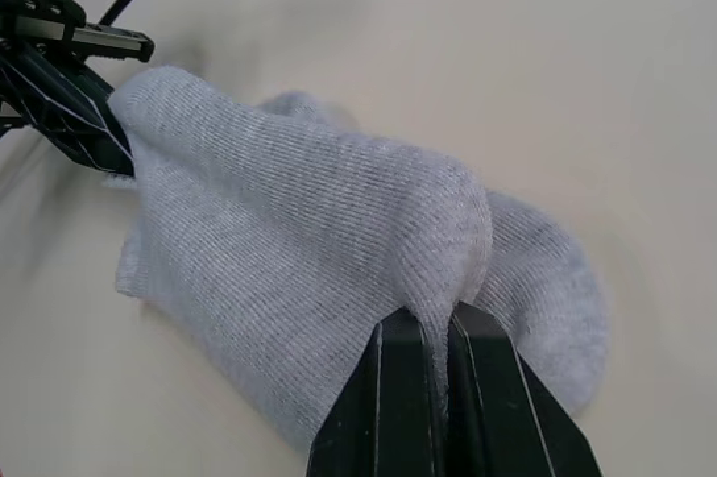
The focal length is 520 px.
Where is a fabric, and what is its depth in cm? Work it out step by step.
Location: (287, 228)
Opposite edges: (275, 423), (397, 142)
Size in pixels = √((397 − 275)² + (423 − 142)²) = 306 px
True size ≈ 7.0 cm
Distance = focal length × true size / size in pixels = 520 × 7.0 / 306 = 11.9 cm
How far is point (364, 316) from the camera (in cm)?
10.9
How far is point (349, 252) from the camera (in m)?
0.113
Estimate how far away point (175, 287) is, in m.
0.149
